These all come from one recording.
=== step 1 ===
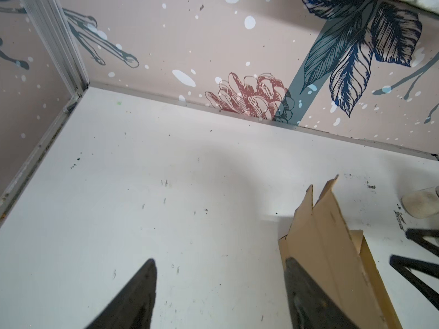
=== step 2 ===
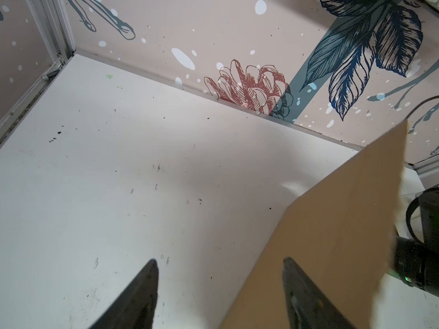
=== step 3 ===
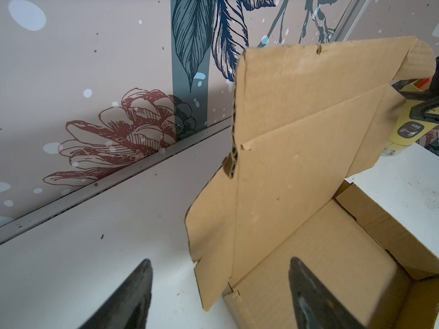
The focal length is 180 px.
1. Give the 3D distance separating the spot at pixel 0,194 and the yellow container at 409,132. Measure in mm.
750 millimeters
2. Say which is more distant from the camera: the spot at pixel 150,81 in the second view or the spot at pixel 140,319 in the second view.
The spot at pixel 150,81 in the second view
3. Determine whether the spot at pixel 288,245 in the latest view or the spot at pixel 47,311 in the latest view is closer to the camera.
The spot at pixel 47,311 in the latest view
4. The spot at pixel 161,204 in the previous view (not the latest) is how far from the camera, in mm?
332 millimeters
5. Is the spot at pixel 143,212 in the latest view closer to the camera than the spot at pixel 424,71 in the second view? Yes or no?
Yes
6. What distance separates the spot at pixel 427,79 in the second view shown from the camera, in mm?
455 millimeters
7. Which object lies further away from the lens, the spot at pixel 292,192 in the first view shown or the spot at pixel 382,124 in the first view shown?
The spot at pixel 382,124 in the first view shown
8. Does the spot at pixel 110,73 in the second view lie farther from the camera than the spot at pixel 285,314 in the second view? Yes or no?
Yes
